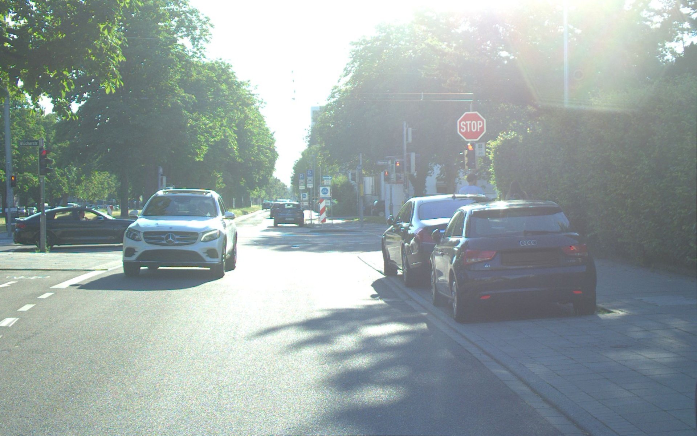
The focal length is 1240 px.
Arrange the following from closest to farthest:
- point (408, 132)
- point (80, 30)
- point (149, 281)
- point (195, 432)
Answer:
point (195, 432) < point (149, 281) < point (80, 30) < point (408, 132)

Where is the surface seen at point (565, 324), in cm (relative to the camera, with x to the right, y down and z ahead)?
(248, 125, 1405)

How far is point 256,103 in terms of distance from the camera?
7785 cm

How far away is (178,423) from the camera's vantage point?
8.48m

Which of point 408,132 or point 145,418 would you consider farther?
point 408,132

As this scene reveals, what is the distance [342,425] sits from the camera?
8360 mm

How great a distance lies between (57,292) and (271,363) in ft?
29.6

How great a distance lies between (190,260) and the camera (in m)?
23.3

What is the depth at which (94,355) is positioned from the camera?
12.0 metres

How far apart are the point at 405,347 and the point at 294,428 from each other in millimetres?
4441

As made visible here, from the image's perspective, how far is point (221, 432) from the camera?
813 centimetres

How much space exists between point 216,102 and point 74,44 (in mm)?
46608

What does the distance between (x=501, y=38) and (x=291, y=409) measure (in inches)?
1033

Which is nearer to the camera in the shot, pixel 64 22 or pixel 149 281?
pixel 149 281

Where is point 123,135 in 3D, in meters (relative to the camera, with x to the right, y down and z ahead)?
(-11.50, -4.00, 64.40)

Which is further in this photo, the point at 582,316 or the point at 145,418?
the point at 582,316

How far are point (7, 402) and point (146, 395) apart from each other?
1036mm

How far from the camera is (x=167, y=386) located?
33.2 feet

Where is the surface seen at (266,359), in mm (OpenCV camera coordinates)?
(-753, 1365, 11731)

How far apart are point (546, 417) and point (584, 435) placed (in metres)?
0.64

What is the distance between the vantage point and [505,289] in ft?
46.8

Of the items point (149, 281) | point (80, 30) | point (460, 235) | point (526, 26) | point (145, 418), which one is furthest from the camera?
point (526, 26)

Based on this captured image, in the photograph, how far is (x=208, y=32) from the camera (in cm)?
7704
